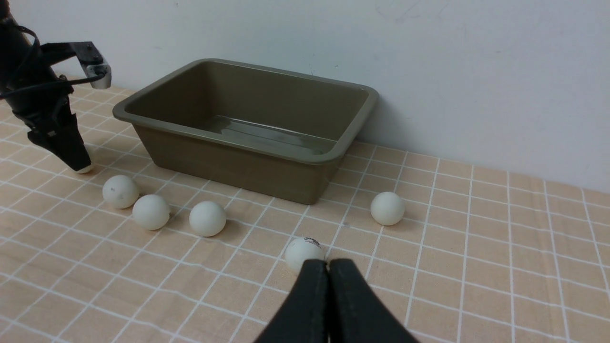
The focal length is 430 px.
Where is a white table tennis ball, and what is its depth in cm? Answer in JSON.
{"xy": [388, 204], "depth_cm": 50.3}
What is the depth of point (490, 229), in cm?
52.3
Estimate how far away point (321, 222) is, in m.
0.524
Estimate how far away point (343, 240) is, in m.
0.499
